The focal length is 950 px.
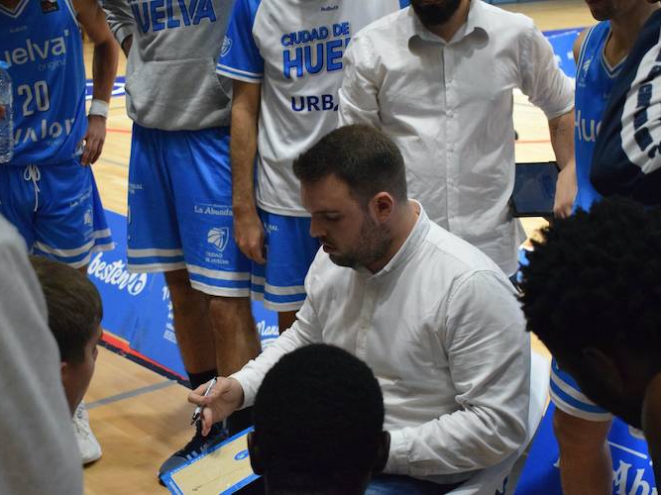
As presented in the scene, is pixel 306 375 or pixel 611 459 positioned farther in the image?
pixel 611 459

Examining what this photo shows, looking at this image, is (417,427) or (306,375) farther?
(417,427)

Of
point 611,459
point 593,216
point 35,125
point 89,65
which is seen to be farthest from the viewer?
point 89,65

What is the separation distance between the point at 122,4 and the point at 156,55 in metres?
0.45

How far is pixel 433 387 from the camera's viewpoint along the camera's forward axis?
235 centimetres

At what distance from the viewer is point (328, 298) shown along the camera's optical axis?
259 cm

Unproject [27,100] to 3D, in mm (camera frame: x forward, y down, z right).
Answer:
(3662, -566, -1167)

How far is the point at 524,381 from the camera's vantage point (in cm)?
231

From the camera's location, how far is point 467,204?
9.83 feet

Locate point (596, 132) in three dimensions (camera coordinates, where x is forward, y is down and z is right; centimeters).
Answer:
(245, -30, 68)

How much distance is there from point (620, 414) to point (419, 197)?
157 centimetres

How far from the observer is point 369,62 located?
9.59 feet

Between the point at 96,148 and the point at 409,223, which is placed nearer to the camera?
the point at 409,223

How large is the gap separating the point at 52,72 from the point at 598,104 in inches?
85.3

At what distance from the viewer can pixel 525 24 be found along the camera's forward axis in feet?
9.69

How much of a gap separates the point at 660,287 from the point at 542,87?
1.77m

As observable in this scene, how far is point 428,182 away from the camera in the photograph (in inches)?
117

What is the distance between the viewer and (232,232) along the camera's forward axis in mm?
3458

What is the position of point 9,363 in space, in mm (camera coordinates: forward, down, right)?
(939, 115, -317)

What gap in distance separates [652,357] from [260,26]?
2076mm

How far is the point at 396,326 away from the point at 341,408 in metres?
0.75

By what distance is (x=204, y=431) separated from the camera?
235 cm

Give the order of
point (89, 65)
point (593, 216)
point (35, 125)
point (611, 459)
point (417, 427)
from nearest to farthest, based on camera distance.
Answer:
1. point (593, 216)
2. point (417, 427)
3. point (611, 459)
4. point (35, 125)
5. point (89, 65)
